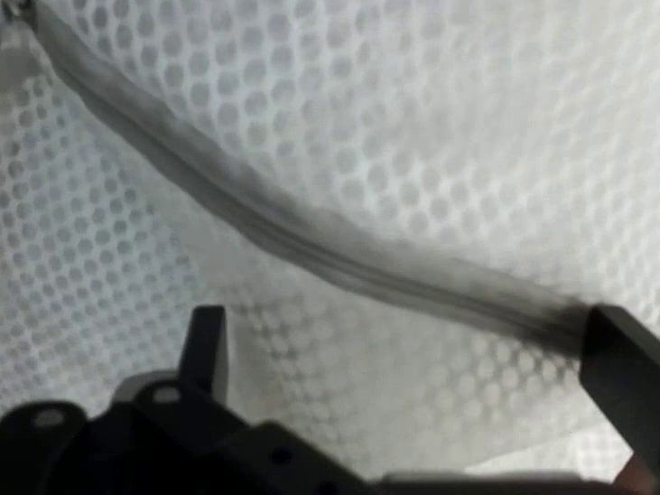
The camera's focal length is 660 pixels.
pixel x=459, y=360 z-depth: 15.7 centimeters
viewer distance to pixel x=409, y=182: 14.3 centimeters
camera depth of the cloth located at x=391, y=139: 14.2 centimeters
depth of pixel x=144, y=154: 14.7 centimeters
true distance the cloth located at x=391, y=139 to pixel x=371, y=57: 1.7 centimeters
depth to pixel x=371, y=57: 13.9 centimeters
